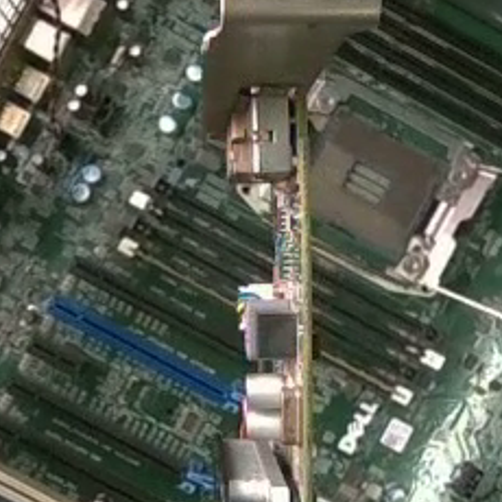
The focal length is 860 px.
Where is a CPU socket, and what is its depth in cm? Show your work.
Location: (396, 180)
Opposite edges: (342, 230), (392, 135)
Apparent size = √((392 − 342)² + (230 − 135)²) = 107 px
Physical size ≈ 4.9 cm
Distance = focal length × physical size / apparent size = 860 × 4.9 / 107 = 39.4 cm
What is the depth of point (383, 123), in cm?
39.1
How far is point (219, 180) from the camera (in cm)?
39.1
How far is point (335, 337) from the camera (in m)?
0.393
